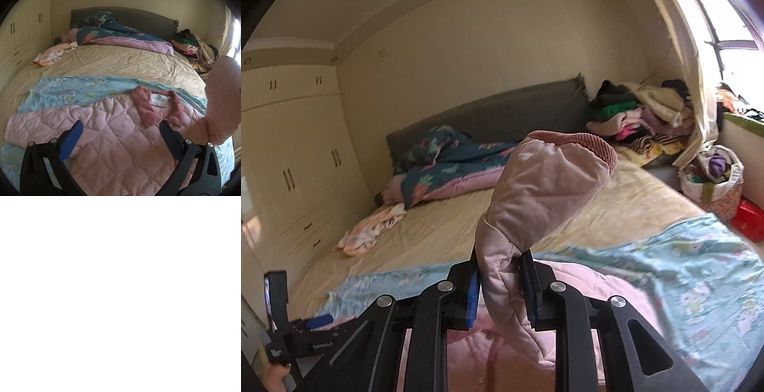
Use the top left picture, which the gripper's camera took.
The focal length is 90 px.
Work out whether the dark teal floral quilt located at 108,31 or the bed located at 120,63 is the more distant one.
The dark teal floral quilt, by depth.
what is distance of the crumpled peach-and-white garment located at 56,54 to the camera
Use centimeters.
I'd say 66.4 cm.
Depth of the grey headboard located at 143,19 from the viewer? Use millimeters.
It's roughly 1253 mm from the lens.
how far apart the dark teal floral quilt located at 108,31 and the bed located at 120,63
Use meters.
0.619 m or so.
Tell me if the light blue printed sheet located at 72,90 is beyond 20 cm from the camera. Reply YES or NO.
YES
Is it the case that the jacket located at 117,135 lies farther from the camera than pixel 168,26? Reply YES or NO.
NO
